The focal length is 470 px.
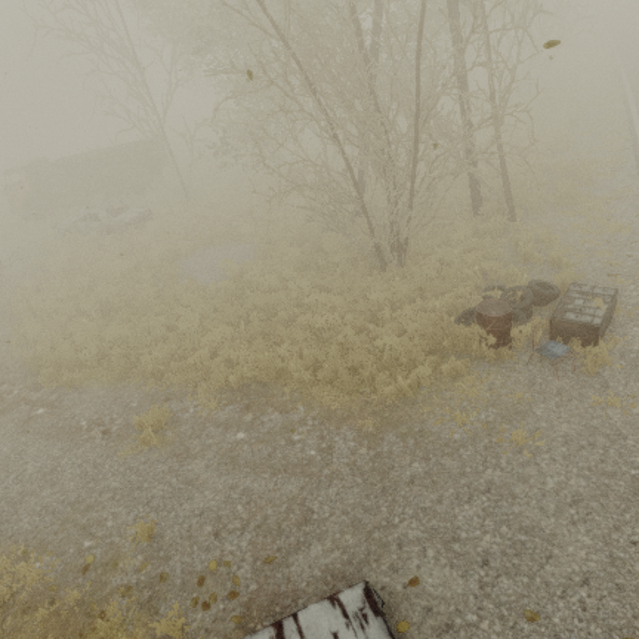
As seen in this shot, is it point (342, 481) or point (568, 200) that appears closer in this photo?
point (342, 481)

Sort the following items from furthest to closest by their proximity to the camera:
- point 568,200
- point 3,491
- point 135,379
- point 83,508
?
point 568,200, point 135,379, point 3,491, point 83,508

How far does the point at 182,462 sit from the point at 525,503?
5328 mm

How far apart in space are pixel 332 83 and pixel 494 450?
7.27m

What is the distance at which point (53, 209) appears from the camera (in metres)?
23.8

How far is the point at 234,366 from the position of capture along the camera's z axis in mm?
9676

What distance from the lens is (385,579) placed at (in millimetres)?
5703

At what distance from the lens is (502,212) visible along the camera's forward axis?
43.9 feet

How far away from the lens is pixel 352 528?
645 cm

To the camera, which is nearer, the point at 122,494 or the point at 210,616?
the point at 210,616

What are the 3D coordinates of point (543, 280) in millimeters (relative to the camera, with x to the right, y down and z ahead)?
(4823, -859, 10450)

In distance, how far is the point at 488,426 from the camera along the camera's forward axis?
733 cm

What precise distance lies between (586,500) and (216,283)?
35.1 ft

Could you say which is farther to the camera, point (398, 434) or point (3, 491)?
point (3, 491)

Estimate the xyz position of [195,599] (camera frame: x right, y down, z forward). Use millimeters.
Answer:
(-1583, 3553, 6027)

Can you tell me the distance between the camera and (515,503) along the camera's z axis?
20.3ft

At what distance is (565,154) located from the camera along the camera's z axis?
17027mm

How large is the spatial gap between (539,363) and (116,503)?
7422 millimetres

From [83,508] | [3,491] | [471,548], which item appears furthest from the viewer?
[3,491]

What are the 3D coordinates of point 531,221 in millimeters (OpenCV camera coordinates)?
(5717, -2678, 13029)

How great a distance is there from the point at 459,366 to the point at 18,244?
71.8 ft

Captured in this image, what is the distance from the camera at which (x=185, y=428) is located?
8815mm

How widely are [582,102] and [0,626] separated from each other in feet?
90.3
